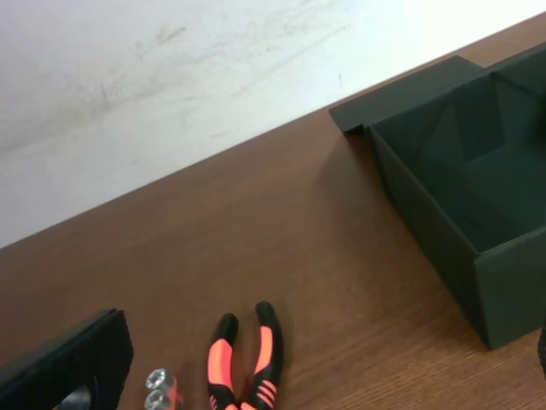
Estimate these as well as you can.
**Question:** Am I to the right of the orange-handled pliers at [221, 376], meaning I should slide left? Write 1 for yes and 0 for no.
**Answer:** 1

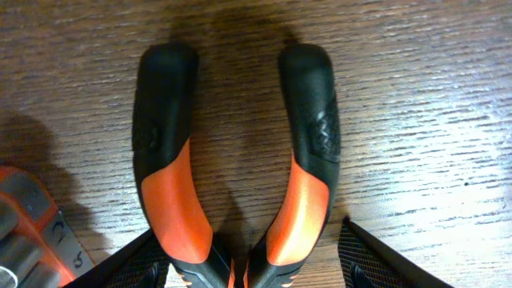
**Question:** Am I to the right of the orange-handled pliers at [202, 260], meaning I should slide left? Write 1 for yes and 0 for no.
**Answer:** 1

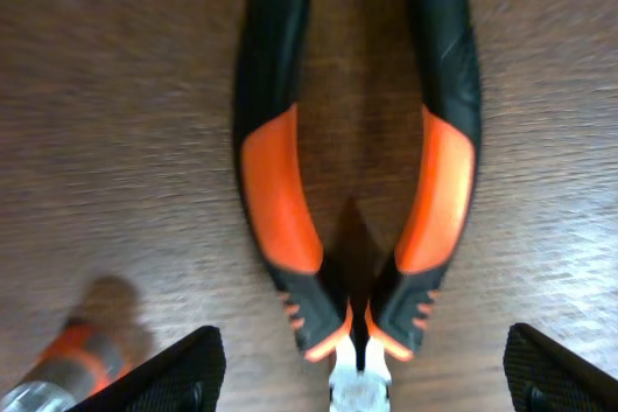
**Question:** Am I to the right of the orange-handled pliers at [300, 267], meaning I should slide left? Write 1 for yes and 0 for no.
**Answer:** 1

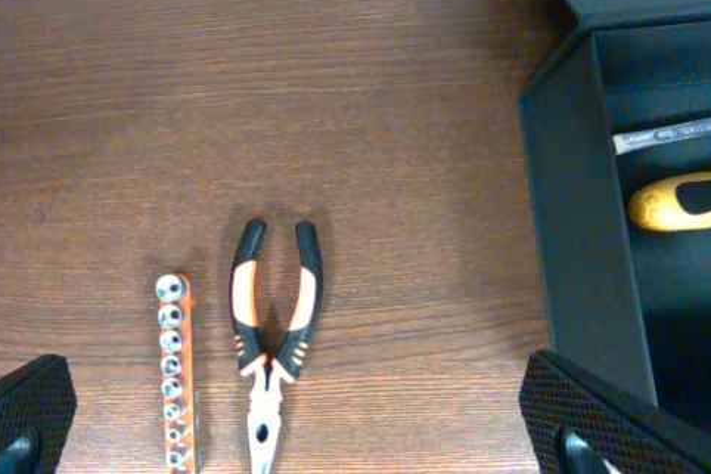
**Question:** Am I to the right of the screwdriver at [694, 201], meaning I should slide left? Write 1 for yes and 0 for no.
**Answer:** 0

